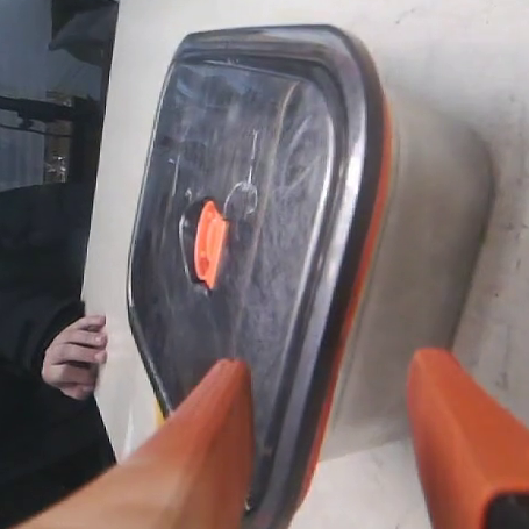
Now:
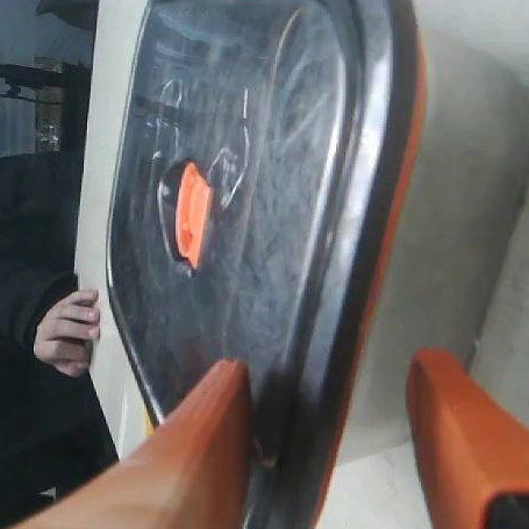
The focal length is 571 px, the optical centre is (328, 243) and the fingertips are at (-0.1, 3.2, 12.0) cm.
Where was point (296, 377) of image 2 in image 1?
[292, 372]
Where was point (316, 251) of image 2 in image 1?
[310, 271]
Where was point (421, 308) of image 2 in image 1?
[400, 321]
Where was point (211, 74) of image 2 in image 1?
[228, 131]
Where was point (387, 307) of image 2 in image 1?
[371, 319]
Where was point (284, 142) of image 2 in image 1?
[287, 189]
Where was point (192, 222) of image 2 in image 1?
[209, 251]
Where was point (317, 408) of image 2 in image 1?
[306, 401]
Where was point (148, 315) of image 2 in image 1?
[167, 330]
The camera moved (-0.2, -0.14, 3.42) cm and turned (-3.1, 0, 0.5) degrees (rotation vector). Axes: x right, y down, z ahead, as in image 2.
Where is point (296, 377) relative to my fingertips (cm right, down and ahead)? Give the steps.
In image 1: (292, 372)
Lens distortion: small
With the camera's turn undone = (292, 372) rotated by (3.1, 0, -0.5) degrees = (293, 340)
Parallax in y = 340 - 377 = -37 px
Pixels from centre = 340 - 243 = 97 px
Depth = (focal length · move down - pixels from centre · move ahead) / parallax = (571 · (-0.14) - 97 · 3.42) / (-37) = (-79.94 - 331.74) / (-37) = -411.68 / (-37) = 11.1 cm
Right of the camera = (x - centre x) · depth / focal length = (296 - 328) · 11.1 / 571 = -0.6 cm
Down from the camera = (y - centre y) · depth / focal length = (377 - 243) · 11.1 / 571 = 2.6 cm
From the fingertips = (right, down, depth) - fingertips = (-0.6, 2.6, 11.1) - (-0.1, 3.2, 12.0) = (-0.5, -0.6, -0.9) cm
Between the fingers? yes
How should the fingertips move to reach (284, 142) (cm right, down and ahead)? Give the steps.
In image 1: (287, 189)
Lens distortion: small
With the camera's turn undone = (287, 189) rotated by (3.1, 0, -0.5) degrees = (286, 158)
Parallax in y = 158 - 142 = 16 px
Pixels from centre = 158 - 243 = -85 px
Depth = (focal length · move down - pixels from centre · move ahead) / parallax = (571 · (-0.14) - (-85) · 3.42) / 16 = (-79.94 - (-290.7)) / 16 = 210.76 / 16 = 13.2 cm
Right of the camera = (x - centre x) · depth / focal length = (284 - 328) · 13.2 / 571 = -1.0 cm
Down from the camera = (y - centre y) · depth / focal length = (142 - 243) · 13.2 / 571 = -2.3 cm
From the fingertips = (right, down, depth) - fingertips = (-1.0, -2.3, 13.2) - (-0.1, 3.2, 12.0) = (-0.9, -5.5, 1.2) cm
Between the fingers? no
